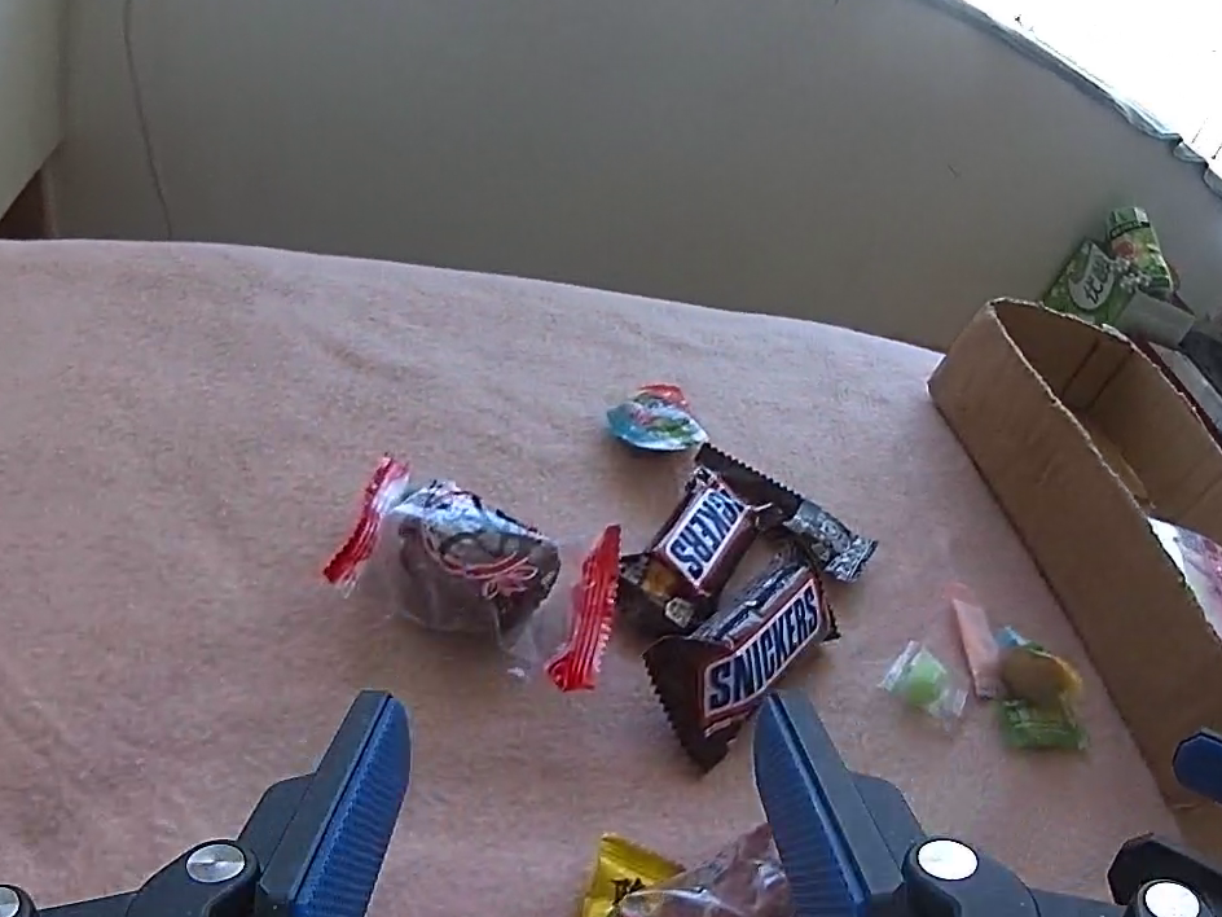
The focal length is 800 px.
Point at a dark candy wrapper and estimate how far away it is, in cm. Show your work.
Pixel: (842, 549)
Edges: (696, 461), (864, 566)
Size in pixels = √((864 - 696)² + (566 - 461)²) = 198 px
Physical size ≈ 7.5 cm
Distance from the camera = focal length × physical size / size in pixels = 800 × 7.5 / 198 = 30.3 cm
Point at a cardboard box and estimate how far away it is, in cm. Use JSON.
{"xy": [1028, 381], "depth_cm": 31.5}
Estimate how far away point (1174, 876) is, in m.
0.12
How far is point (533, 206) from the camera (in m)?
0.73
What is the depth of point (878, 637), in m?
0.27
